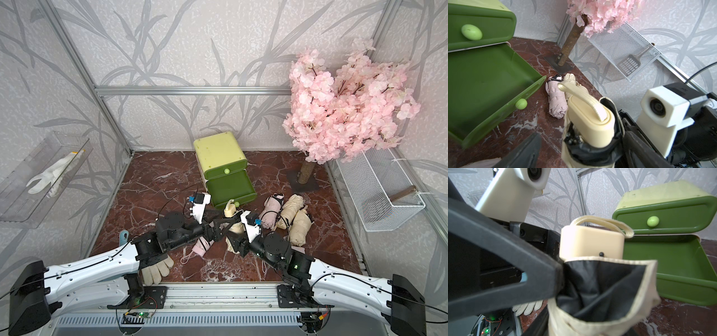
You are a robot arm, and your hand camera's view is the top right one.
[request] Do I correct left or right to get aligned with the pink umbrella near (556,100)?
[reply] left
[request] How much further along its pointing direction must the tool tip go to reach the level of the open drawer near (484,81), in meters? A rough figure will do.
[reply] 0.15 meters
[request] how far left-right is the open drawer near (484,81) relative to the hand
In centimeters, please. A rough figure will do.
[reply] left 24 centimeters
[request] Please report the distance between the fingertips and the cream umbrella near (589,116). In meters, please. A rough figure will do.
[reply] 0.03 meters
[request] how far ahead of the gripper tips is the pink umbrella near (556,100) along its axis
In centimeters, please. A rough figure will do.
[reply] 22 centimeters
